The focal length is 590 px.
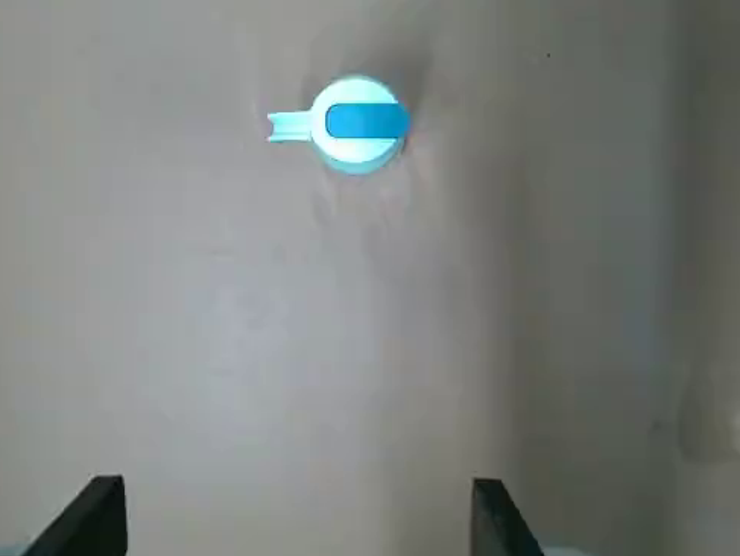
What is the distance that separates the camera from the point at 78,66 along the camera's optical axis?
0.56 meters

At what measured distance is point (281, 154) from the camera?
576 millimetres

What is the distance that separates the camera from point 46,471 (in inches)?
24.90

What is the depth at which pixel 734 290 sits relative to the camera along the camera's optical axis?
607 millimetres

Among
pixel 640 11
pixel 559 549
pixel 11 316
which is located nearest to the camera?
pixel 640 11

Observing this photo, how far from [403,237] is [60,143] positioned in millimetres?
355

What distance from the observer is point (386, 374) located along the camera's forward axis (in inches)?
24.28

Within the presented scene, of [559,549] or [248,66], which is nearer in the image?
[248,66]

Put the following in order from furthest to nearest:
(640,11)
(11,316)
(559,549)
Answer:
1. (559,549)
2. (11,316)
3. (640,11)

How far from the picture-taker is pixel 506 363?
0.62 metres

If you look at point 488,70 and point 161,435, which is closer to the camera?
point 488,70

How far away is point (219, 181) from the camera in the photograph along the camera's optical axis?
58.0 cm

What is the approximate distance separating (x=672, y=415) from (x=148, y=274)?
1.854ft

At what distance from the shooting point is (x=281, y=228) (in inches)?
23.20

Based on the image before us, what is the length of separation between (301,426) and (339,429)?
0.134 ft

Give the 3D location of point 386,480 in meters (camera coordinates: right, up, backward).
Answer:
(0.018, -0.221, -0.638)

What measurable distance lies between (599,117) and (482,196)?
5.13 inches

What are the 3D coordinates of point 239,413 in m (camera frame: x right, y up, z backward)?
(-0.141, -0.147, -0.623)

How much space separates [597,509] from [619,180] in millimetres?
352

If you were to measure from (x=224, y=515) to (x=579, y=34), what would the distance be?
61.4 centimetres

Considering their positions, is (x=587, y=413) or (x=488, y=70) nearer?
(x=488, y=70)

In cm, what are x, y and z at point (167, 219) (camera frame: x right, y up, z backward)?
(-20.4, 5.9, -58.6)

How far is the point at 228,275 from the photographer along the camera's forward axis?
0.60 m
